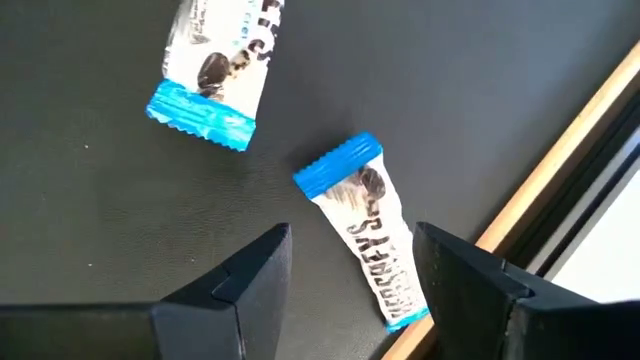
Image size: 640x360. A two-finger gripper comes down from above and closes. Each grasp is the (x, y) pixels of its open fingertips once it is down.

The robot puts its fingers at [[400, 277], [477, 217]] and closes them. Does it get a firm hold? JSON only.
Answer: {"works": false, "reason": "finger_hits_object"}

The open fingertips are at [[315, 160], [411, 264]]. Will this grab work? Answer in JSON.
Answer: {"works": false, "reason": "slips"}

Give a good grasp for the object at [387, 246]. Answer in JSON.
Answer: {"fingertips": [[331, 272], [420, 211]]}

